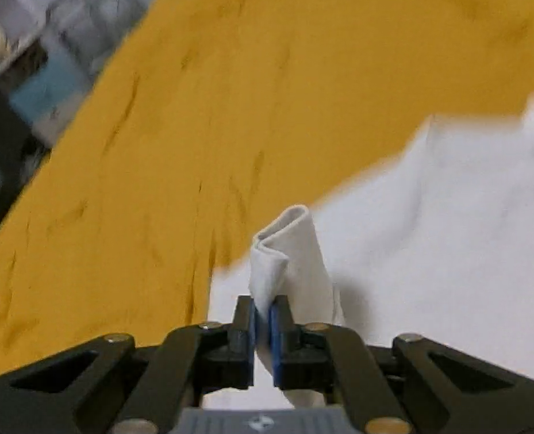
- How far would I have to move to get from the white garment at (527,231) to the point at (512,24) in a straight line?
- 26.0 centimetres
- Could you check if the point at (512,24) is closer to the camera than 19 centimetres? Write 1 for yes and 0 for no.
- 0
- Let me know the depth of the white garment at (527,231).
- 23.3 centimetres
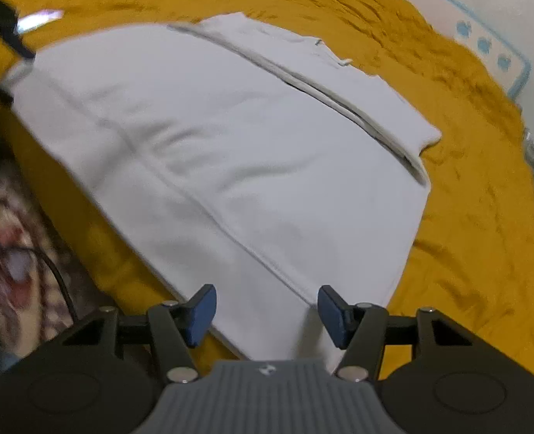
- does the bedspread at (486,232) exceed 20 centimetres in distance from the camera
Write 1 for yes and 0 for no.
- 1
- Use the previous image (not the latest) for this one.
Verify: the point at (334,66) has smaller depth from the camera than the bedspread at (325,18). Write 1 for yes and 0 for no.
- 1
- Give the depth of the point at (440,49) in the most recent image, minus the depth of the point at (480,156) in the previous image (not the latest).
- 83.1 centimetres
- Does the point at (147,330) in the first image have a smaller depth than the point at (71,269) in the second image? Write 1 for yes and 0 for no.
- 0
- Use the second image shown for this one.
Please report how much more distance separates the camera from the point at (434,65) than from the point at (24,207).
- 72.4 centimetres
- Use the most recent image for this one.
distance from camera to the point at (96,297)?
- 23.7 centimetres
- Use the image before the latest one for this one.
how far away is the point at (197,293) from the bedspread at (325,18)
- 45.9 centimetres
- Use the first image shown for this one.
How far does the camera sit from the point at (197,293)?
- 34.9 centimetres
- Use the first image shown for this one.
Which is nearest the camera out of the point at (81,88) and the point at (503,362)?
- The point at (503,362)
